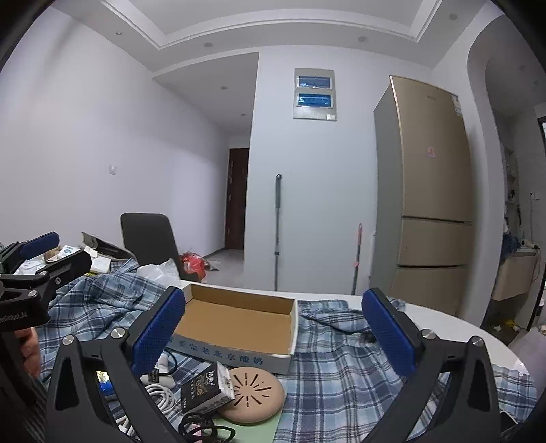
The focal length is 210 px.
distance from pixel (381,264) to pixel (95,182) (m) ... 2.27
pixel (95,182) range from camera (m) ... 1.27
depth to pixel (342,122) (m) ... 1.36
pixel (257,107) camera depth (m) ... 1.46
3D distance between pixel (342,122) and pixel (290,219) (m) ... 0.83
